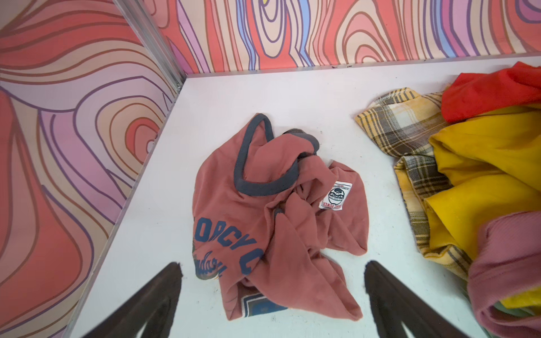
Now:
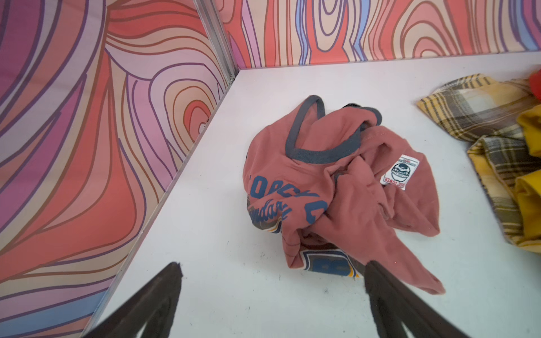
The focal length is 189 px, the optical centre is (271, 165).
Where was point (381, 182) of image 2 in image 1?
[320, 207]
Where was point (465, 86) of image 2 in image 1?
[395, 100]
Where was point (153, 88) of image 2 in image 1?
[79, 118]
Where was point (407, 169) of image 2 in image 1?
[342, 193]
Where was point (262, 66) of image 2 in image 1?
[211, 71]
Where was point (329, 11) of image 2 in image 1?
[271, 17]
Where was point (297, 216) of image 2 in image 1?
[232, 272]
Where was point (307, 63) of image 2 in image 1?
[257, 69]
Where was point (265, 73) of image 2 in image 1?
[213, 81]
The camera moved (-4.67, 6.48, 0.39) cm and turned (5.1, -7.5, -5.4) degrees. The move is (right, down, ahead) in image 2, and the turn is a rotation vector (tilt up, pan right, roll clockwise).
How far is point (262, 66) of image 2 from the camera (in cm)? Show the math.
In image 1: (211, 71)
Lens distortion: small, but non-square pixels can throw off triangulation
Estimated depth ≈ 54.6 cm
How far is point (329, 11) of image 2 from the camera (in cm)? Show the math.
In image 1: (271, 17)
Lens distortion: small, but non-square pixels can throw off triangulation
Estimated depth ≈ 41.1 cm
